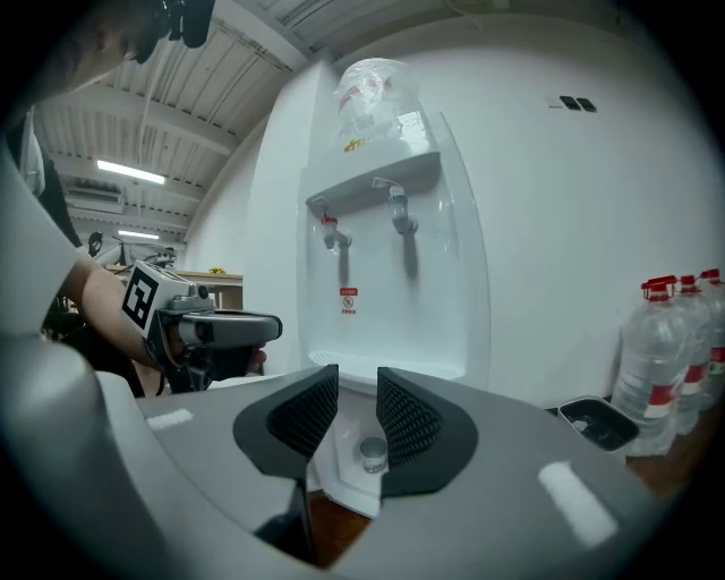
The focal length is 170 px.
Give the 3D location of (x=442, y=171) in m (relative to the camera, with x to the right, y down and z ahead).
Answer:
(0.110, -0.155, 0.194)

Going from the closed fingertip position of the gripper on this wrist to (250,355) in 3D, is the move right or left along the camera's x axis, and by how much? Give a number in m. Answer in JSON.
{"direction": "left", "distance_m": 0.129}

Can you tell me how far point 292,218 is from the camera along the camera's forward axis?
0.62 metres

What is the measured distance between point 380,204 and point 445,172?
11.4cm

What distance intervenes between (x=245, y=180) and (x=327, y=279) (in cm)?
204.6

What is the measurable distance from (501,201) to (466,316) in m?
0.18

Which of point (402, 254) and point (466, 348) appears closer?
point (466, 348)

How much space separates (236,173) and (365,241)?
261.0 centimetres

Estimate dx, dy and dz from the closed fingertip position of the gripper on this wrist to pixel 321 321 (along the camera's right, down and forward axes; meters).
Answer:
(-0.069, 0.014, 0.205)

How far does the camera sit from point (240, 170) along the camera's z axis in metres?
1.64

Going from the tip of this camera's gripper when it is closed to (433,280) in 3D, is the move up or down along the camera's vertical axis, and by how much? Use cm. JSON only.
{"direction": "up", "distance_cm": 6.0}

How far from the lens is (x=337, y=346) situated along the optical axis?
29.7 centimetres

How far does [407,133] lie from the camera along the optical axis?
20.6cm

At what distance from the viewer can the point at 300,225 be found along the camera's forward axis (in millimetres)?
316

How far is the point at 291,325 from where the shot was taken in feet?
1.95

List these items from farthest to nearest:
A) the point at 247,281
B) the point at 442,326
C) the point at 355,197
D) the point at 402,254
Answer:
the point at 247,281 → the point at 355,197 → the point at 402,254 → the point at 442,326

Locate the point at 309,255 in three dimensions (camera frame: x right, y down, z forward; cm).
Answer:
(-9.7, -5.6, 31.0)

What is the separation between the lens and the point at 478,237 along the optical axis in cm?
17.1

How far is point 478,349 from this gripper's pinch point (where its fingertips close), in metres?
0.16

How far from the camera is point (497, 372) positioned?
0.633 feet

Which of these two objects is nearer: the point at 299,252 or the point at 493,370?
the point at 493,370

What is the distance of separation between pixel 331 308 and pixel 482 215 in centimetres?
29.2

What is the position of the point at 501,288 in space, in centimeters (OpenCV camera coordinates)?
(19.5, 0.4, 19.9)

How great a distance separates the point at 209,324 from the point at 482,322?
281 mm

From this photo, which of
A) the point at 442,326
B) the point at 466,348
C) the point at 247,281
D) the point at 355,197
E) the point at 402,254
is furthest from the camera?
the point at 247,281

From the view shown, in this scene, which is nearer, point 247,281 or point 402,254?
point 402,254

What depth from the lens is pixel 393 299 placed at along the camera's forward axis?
0.821ft
